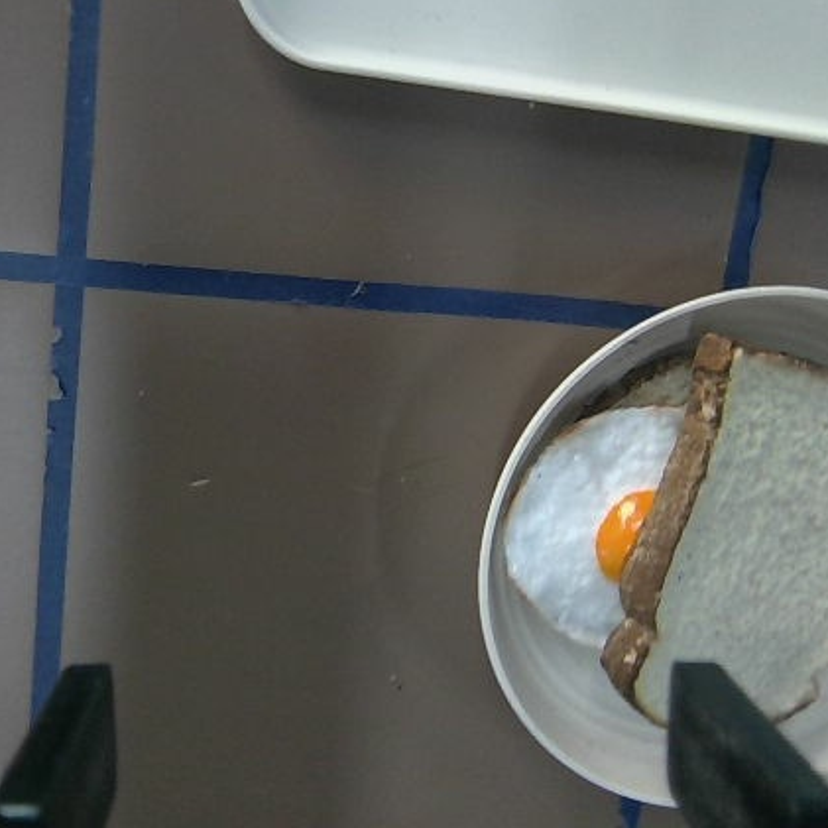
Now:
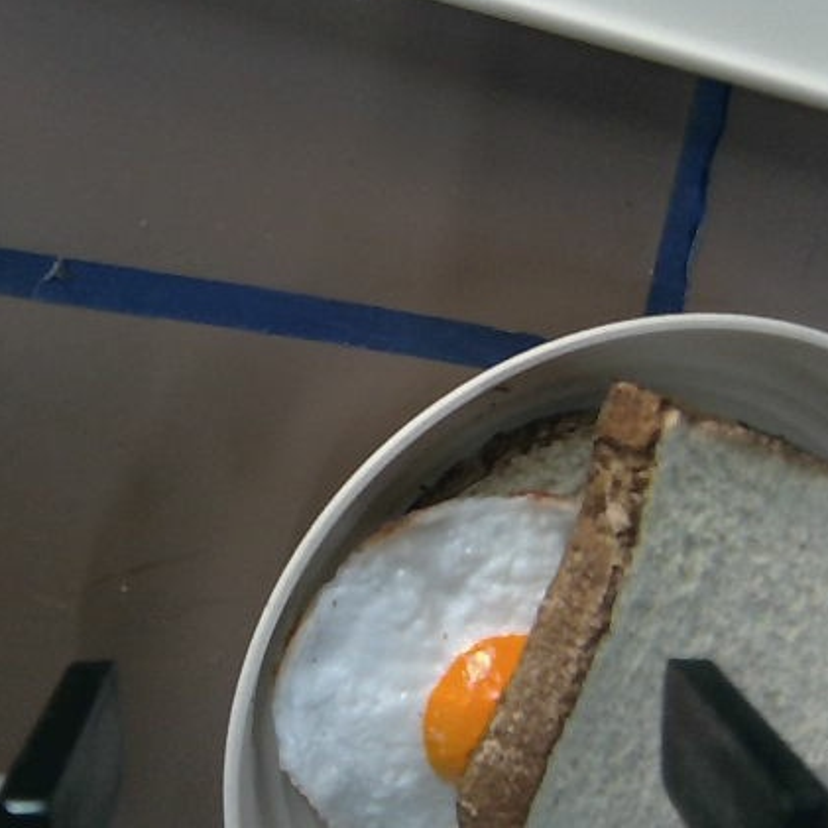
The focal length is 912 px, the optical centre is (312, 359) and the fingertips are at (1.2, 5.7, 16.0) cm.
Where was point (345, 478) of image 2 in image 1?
[534, 404]
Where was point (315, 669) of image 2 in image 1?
[528, 516]
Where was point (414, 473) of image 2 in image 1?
[580, 397]
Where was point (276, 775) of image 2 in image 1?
[503, 585]
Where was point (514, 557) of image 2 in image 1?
[646, 444]
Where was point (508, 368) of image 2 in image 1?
[639, 330]
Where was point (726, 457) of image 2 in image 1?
[773, 373]
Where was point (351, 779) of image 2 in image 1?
[551, 583]
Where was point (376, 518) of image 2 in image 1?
[558, 425]
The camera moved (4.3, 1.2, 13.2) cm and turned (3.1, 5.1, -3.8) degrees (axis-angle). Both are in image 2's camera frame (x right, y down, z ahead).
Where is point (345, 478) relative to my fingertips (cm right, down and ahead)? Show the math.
Same point in image 1: (534, 404)
Lens distortion: small
Corrected for the turn = (534, 404) rotated by (-3.1, -5.1, 3.8) degrees = (445, 464)
Shift in x = 445 - 345 = 100 px
Pixels from centre = 445 - 312 = 133 px
Depth = (focal length · move right - pixels from centre · move ahead) / shift = (912 · 4.3 - 133 · 13.2) / 100 = (3921.6 - 1755.6) / 100 = 2166 / 100 = 21.7 cm
Right of the camera = (x - centre x) · depth / focal length = (345 - 312) · 21.7 / 912 = 0.8 cm
Down from the camera = (y - centre y) · depth / focal length = (478 - 359) · 21.7 / 912 = 2.8 cm
Offset = (right, down, depth) - fingertips = (0.8, 2.8, 21.7) - (1.2, 5.7, 16.0) = (-0.4, -2.9, 5.7) cm
Would closing now pinch that exact spot? no
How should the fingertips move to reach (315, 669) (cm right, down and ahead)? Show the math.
Same point in image 1: (528, 516)
Lens distortion: small
Corrected for the turn = (528, 516) rotated by (-3.1, -5.1, 3.8) degrees = (433, 576)
Shift in x = 433 - 315 = 118 px
Pixels from centre = 433 - 312 = 121 px
Depth = (focal length · move right - pixels from centre · move ahead) / shift = (912 · 4.3 - 121 · 13.2) / 118 = (3921.6 - 1597.2) / 118 = 2324.4 / 118 = 19.7 cm
Right of the camera = (x - centre x) · depth / focal length = (315 - 312) · 19.7 / 912 = 0.1 cm
Down from the camera = (y - centre y) · depth / focal length = (669 - 359) · 19.7 / 912 = 6.7 cm
Offset = (right, down, depth) - fingertips = (0.1, 6.7, 19.7) - (1.2, 5.7, 16.0) = (-1.1, 1.0, 3.7) cm
Would closing now pinch that exact spot? no
